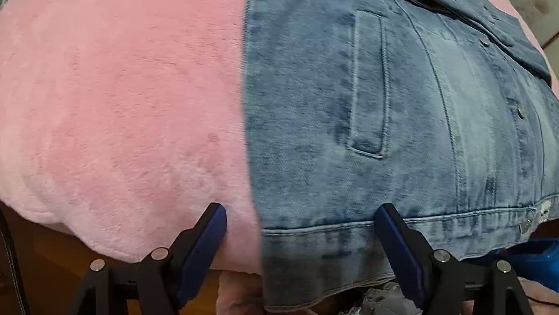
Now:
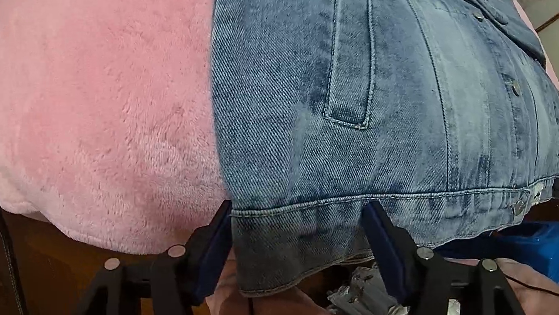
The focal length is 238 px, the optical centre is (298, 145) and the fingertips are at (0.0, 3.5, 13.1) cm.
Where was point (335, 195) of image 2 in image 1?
[357, 219]
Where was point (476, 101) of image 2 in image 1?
[482, 128]
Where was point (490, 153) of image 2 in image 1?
[496, 175]
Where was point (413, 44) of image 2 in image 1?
[423, 78]
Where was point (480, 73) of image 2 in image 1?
[486, 100]
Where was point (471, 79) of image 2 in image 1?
[477, 107]
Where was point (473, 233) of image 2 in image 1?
[481, 252]
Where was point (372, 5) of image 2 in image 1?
[386, 41]
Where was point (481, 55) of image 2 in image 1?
[487, 81]
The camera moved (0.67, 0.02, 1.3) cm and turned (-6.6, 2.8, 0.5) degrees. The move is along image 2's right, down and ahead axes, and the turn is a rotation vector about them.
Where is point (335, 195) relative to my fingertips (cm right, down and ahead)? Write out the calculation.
In image 1: (357, 219)
Lens distortion: small
Without the rotation = (357, 219) rotated by (6.6, -2.8, -0.5) degrees = (344, 189)
Disparity in x = 344 - 335 = 9 px, too small to triangulate
Depth by eye ≈ 10.8 cm
Right of the camera = (x - centre x) × depth / focal length = (335 - 298) × 10.8 / 238 = 1.7 cm
Down from the camera = (y - centre y) × depth / focal length = (195 - 145) × 10.8 / 238 = 2.3 cm
From the fingertips = (right, down, depth) - fingertips = (1.7, 2.3, 10.8) - (0.0, 3.5, 13.1) = (1.7, -1.2, -2.3) cm
Between the fingers? maybe
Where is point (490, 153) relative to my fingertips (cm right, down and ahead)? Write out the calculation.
In image 1: (496, 175)
Lens distortion: too large to triangulate
Depth by eye ≈ 13.8 cm
Right of the camera ≈ 14.8 cm
Down from the camera ≈ 0.6 cm
From the fingertips = (right, down, depth) - fingertips = (14.8, 0.6, 13.8) - (0.0, 3.5, 13.1) = (14.8, -2.9, 0.7) cm
Between the fingers? no
